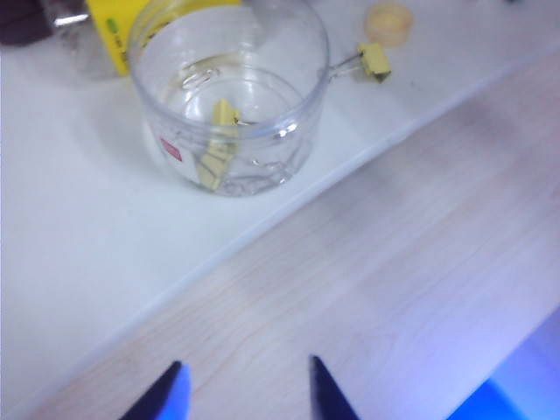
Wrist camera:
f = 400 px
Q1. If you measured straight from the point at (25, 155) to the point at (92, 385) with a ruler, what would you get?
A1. ~14.4 cm.

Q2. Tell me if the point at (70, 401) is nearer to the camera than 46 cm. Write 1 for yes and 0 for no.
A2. 1

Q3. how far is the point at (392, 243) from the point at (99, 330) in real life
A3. ~19.7 cm.

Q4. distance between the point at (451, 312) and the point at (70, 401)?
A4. ~25.0 cm.

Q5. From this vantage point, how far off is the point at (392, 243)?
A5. ~29.1 cm.

